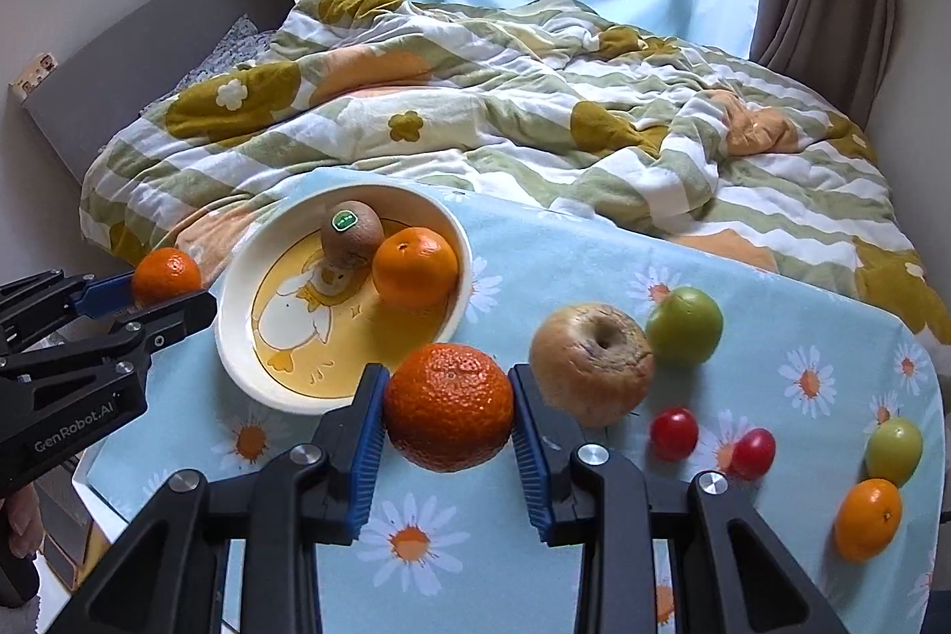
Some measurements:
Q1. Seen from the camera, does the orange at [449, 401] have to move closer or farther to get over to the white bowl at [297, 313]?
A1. Farther.

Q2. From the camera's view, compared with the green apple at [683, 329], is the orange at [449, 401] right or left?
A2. Left.

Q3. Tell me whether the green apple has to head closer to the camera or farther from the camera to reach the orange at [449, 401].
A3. Closer.

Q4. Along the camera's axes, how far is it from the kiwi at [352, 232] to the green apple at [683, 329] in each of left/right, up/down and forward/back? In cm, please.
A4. Right by 21.1 cm, down by 6.4 cm, back by 8.5 cm.

